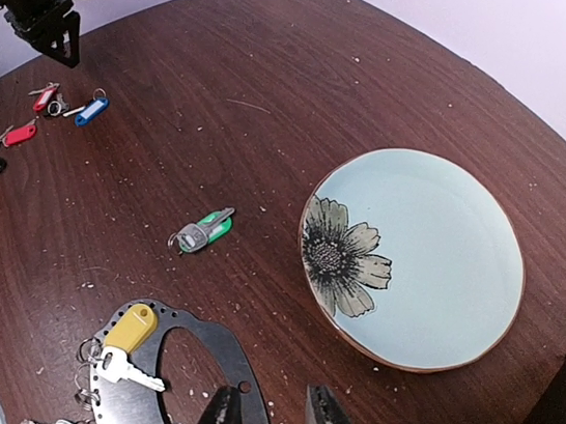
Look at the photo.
Counting pixel columns from the left edge, does the pale green flowered plate at (x=409, y=246) come before the middle column?
(a) no
(b) yes
a

Should the operator aim the camera further left or right to frame the green-tagged key at (x=195, y=235) in the middle?
(a) left
(b) right
a

If this image were a map with north pointing down, which of the yellow-tagged key at (x=137, y=323) or the red-tagged key at (x=27, y=132) would lie further north?
(a) the red-tagged key
(b) the yellow-tagged key
b

Which way does the red-tagged key at (x=27, y=132) slide in the picture if it's pulled toward the yellow-tagged key at (x=137, y=323), right or left?
(a) right
(b) left
a

A point one quarter of the way from the yellow-tagged key at (x=137, y=323) toward the red-tagged key at (x=27, y=132) lies on which side of the yellow-tagged key at (x=137, y=323), right or left?
(a) right
(b) left
b

For someone standing in front of the camera and facing it, is the pale green flowered plate at (x=409, y=246) to their left or right?
(a) left
(b) right
a

